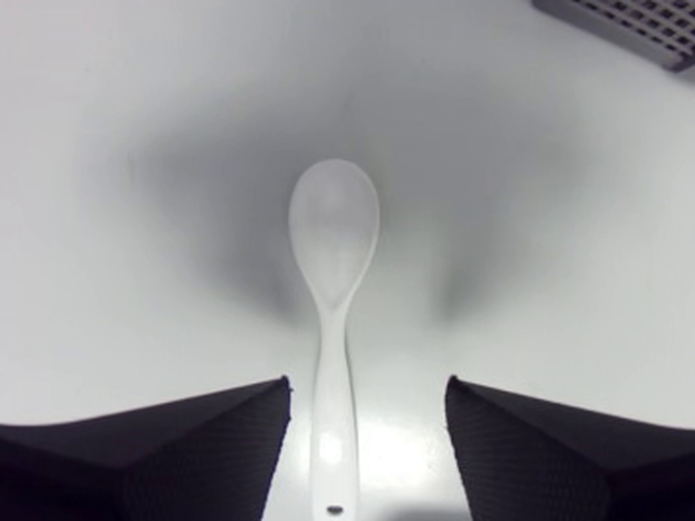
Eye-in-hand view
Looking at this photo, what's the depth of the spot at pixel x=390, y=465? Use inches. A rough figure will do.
6 in
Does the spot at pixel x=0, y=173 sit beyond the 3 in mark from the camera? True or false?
True
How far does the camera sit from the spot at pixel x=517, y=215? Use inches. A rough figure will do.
5 in
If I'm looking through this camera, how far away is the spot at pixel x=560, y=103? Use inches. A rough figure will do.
5 in
